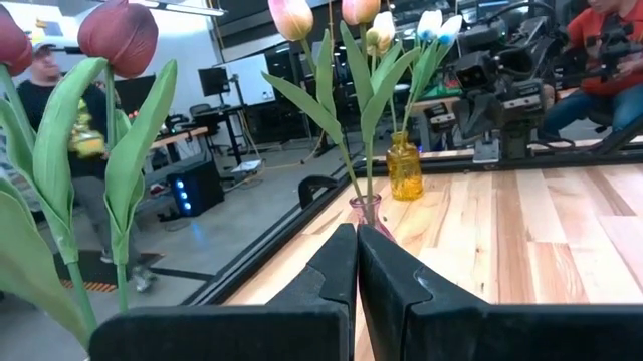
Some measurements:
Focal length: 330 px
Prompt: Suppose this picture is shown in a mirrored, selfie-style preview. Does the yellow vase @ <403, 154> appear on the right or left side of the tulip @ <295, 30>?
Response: Left.

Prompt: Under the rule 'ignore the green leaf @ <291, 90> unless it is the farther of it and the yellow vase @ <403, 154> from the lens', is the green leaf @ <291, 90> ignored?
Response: Yes.

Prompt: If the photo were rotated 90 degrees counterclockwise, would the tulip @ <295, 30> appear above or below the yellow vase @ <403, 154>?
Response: Below.

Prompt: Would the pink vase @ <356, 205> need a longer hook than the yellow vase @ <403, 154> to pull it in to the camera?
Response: No.

